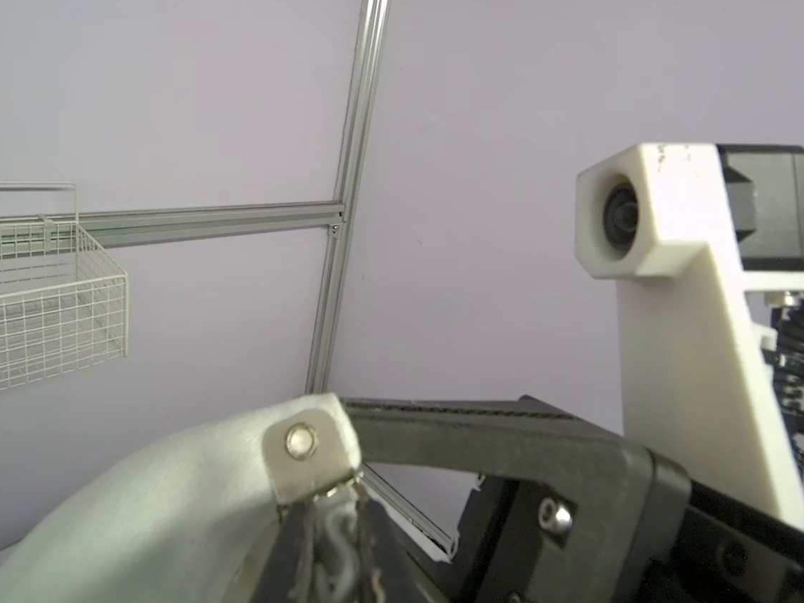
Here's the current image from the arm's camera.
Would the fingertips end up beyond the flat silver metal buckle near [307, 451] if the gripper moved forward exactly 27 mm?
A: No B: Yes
B
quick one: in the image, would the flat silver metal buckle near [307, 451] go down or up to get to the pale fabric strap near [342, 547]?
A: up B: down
B
